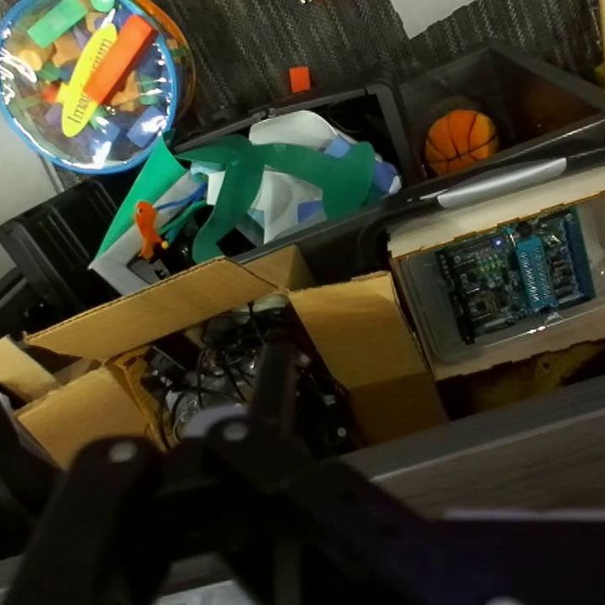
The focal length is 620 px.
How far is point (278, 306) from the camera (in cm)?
59.8
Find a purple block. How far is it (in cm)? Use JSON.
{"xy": [150, 124], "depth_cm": 103.4}
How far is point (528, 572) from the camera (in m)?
0.081
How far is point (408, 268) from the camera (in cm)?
53.9
